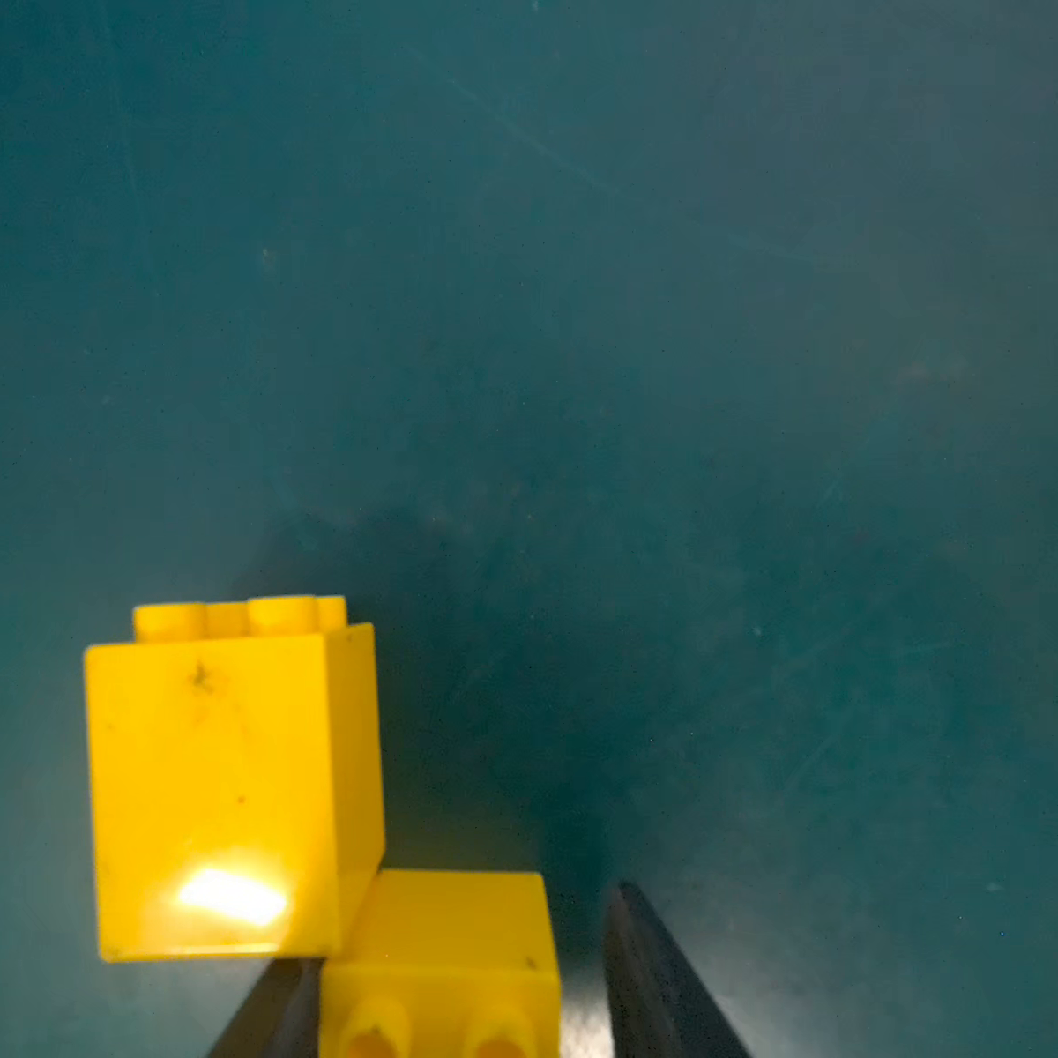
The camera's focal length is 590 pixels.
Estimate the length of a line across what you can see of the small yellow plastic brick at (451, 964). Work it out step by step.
Real span ≈ 3.0 cm
Edges: (324, 964), (557, 964)
Span in pixels = 557 − 324 = 233 px
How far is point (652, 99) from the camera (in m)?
0.10
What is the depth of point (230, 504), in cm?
10.6
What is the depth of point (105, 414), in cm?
10.8
